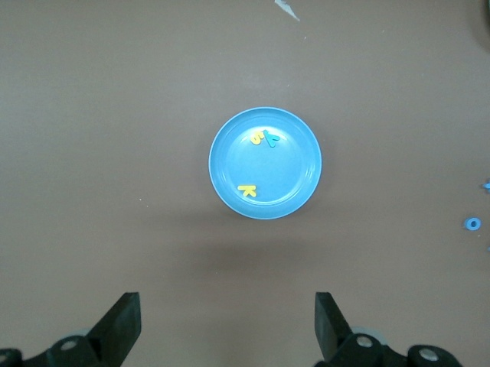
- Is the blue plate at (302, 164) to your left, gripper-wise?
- No
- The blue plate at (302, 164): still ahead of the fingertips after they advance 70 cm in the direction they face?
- No
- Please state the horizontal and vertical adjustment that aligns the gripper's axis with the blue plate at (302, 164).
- 11.0 cm to the right and 6.9 cm up
